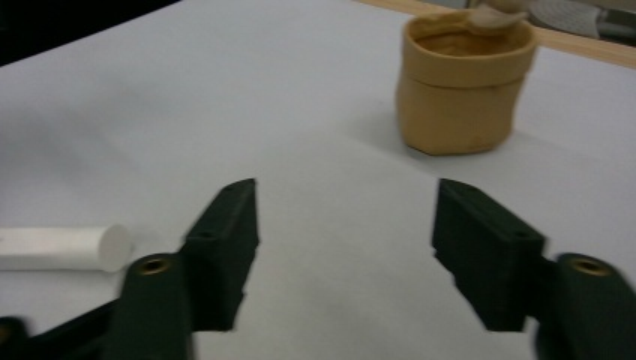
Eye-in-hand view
Which is at less depth: the spot at column 599, row 113 or the spot at column 446, row 294? Format: JSON
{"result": "spot at column 446, row 294"}

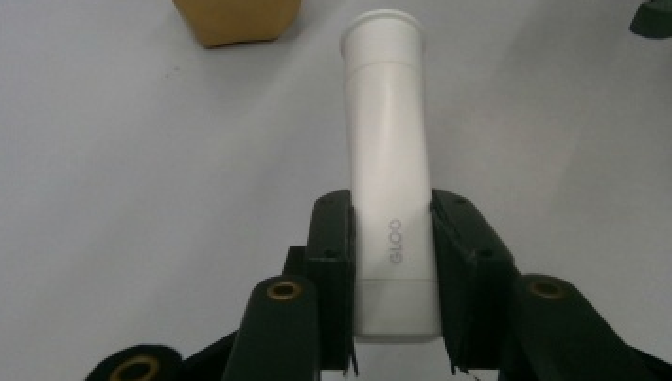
Which is at less depth: the spot at column 485, row 326 or the spot at column 557, row 107? Format: JSON
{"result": "spot at column 485, row 326"}

